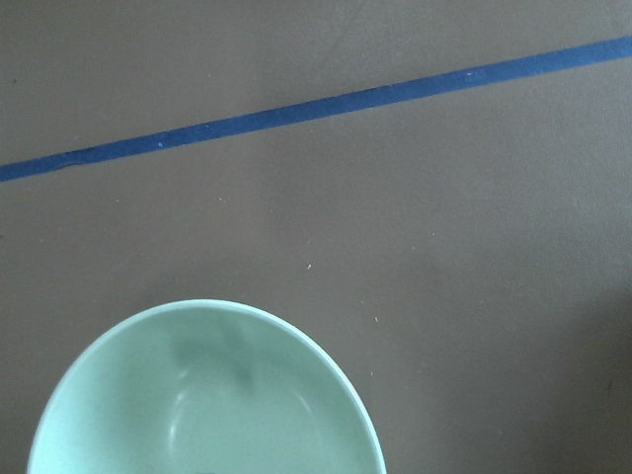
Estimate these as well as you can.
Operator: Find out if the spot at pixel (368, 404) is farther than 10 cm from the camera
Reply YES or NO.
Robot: YES
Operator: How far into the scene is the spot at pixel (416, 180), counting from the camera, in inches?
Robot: about 8.7 in
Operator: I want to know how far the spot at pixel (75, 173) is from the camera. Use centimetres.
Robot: about 25.7 cm
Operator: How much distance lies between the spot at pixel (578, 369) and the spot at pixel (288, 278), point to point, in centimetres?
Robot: about 13.4 cm
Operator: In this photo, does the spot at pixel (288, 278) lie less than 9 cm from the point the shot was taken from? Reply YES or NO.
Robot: NO
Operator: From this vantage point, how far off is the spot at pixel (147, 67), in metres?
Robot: about 0.259 m
